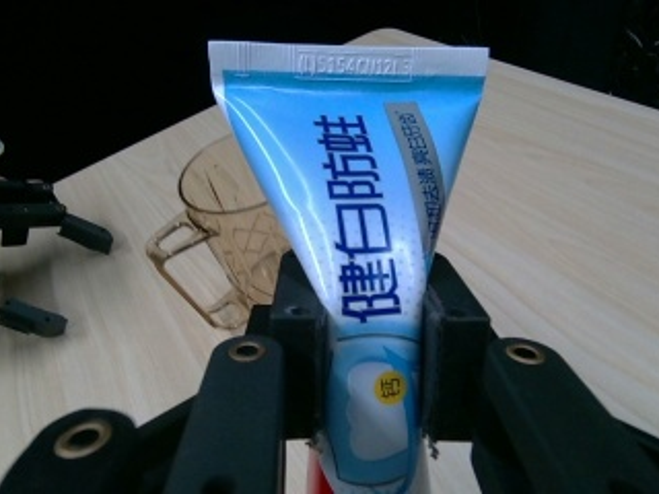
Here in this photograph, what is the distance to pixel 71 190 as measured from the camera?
0.460m

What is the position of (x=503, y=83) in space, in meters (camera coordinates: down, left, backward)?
(-0.161, -0.171, -0.443)

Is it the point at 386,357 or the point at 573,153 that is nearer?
the point at 386,357

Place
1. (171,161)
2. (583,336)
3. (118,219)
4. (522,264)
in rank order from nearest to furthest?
(583,336) < (522,264) < (118,219) < (171,161)

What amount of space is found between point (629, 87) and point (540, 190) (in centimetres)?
124.6

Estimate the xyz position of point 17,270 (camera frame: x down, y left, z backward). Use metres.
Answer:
(0.021, 0.274, -0.383)

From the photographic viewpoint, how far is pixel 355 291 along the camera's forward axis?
0.268 ft

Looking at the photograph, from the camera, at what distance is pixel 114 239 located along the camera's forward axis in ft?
1.270

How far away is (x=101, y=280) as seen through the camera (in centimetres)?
35.4

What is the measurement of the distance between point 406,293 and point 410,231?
0.039 feet

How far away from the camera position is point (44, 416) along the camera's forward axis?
0.905 feet

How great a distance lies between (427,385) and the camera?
0.267ft

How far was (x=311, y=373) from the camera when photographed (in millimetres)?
77

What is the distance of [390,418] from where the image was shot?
8.1 cm

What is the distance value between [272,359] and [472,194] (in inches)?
12.01

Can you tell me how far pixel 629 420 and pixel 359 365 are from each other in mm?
205

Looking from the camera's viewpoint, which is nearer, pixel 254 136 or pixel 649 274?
pixel 254 136
